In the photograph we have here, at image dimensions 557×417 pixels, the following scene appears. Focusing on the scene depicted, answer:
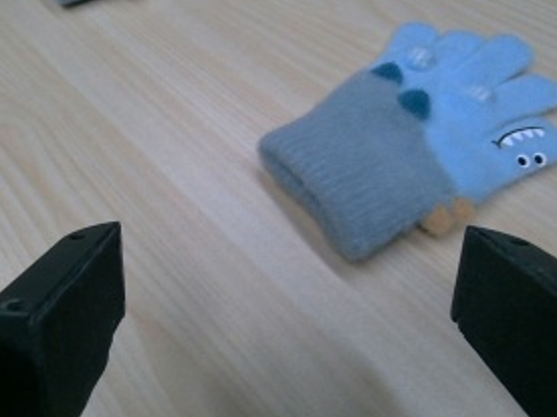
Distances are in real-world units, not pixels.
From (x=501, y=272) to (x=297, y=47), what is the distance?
6.10 inches

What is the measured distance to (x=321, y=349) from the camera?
13.0 centimetres

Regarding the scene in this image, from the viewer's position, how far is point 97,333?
0.08m

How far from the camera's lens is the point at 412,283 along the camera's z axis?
0.14 metres

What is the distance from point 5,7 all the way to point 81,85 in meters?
0.08

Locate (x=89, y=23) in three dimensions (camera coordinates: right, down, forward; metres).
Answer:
(-0.095, -0.093, 0.213)

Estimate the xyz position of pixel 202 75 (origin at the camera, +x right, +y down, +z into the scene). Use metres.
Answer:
(-0.034, -0.059, 0.194)

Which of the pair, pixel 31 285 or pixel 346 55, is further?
pixel 346 55

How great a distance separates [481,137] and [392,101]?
35mm

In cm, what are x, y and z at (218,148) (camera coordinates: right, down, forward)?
(-2.4, -2.4, 17.1)

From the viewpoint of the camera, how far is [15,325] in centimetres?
5.7

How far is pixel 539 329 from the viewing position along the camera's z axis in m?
0.07

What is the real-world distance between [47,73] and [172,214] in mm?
100

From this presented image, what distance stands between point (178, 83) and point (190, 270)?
9.1 centimetres

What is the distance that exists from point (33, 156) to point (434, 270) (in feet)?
0.50

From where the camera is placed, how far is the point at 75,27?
212 millimetres

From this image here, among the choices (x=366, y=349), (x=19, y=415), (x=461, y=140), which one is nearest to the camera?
(x=19, y=415)

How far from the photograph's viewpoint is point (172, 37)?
0.687 ft

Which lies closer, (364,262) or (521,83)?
(364,262)

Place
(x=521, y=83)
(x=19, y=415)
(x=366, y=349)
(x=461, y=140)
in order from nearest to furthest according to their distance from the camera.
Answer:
(x=19, y=415) < (x=366, y=349) < (x=461, y=140) < (x=521, y=83)

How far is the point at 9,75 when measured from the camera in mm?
190

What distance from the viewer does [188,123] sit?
0.18 meters

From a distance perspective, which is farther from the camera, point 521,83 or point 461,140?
point 521,83
